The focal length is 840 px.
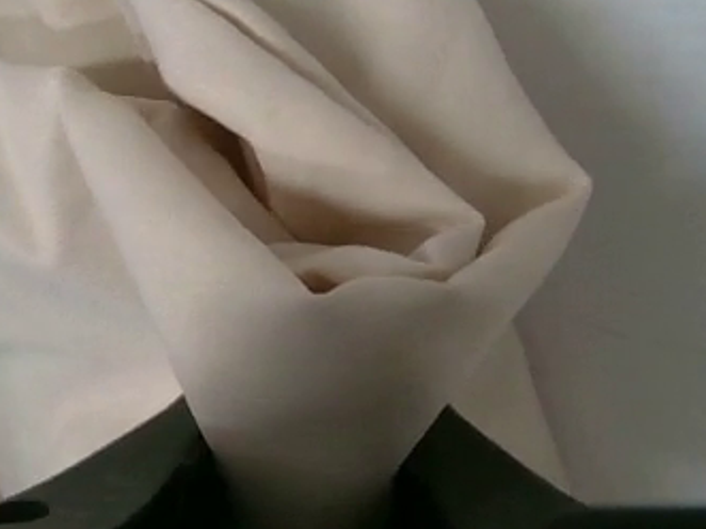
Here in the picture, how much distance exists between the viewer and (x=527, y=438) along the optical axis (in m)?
0.172

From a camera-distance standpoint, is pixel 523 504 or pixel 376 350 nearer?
pixel 523 504

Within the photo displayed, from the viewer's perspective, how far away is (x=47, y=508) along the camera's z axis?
73 millimetres

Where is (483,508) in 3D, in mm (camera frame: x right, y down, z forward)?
(12, 22, 74)

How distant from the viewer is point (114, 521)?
6.7cm

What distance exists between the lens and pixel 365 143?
124 millimetres

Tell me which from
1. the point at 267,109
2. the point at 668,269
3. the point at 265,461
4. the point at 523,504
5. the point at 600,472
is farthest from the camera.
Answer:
the point at 600,472

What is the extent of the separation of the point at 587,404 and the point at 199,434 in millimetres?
106

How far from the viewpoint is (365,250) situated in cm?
12.0

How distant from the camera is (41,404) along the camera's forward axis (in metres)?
0.234

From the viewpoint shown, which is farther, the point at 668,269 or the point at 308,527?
the point at 668,269

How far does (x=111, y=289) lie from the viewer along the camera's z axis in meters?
0.167

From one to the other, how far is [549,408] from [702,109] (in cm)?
7.5

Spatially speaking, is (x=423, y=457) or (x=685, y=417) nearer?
(x=423, y=457)

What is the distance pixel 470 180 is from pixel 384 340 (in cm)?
4.2

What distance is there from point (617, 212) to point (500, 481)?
8.6cm

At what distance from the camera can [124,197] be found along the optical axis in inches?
4.89

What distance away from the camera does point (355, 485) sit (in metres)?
0.106

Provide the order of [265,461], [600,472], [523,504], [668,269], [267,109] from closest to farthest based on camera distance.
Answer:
1. [523,504]
2. [265,461]
3. [267,109]
4. [668,269]
5. [600,472]

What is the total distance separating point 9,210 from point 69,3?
0.047m

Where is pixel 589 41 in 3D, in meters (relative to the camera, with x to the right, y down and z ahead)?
(0.041, -0.039, 0.144)

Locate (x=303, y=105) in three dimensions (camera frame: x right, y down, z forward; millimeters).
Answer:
(-7, -24, 127)

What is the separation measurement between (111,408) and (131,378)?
17 millimetres
